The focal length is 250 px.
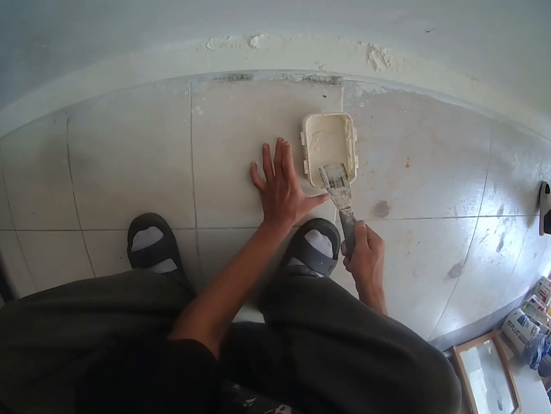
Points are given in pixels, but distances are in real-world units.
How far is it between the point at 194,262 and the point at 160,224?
11.6 centimetres

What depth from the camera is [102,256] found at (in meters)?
0.494

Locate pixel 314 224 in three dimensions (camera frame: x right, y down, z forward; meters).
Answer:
(0.081, 0.037, 0.514)

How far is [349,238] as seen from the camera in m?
0.407

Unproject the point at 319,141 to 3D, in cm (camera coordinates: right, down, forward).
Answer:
(8.6, -12.6, 46.8)

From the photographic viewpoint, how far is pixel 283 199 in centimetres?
45.8

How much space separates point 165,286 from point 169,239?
0.446 feet

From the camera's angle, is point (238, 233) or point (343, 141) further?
point (238, 233)

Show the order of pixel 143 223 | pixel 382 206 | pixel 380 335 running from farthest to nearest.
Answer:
pixel 382 206
pixel 143 223
pixel 380 335

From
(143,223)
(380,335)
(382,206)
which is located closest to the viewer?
(380,335)

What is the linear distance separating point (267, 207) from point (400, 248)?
426 millimetres

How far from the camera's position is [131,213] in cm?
47.7

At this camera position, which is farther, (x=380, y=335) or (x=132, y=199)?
(x=132, y=199)

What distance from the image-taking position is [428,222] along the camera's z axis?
0.632 meters

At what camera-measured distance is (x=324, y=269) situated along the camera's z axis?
51.0 centimetres

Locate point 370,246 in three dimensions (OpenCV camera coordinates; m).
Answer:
(0.151, 0.061, 0.371)

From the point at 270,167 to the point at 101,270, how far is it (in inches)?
19.18

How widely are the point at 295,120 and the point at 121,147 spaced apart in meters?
0.355

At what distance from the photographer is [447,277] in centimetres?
72.9

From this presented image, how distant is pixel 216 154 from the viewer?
1.518 feet

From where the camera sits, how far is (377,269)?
355 mm

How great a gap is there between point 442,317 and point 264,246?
914 millimetres

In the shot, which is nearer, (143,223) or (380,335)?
(380,335)
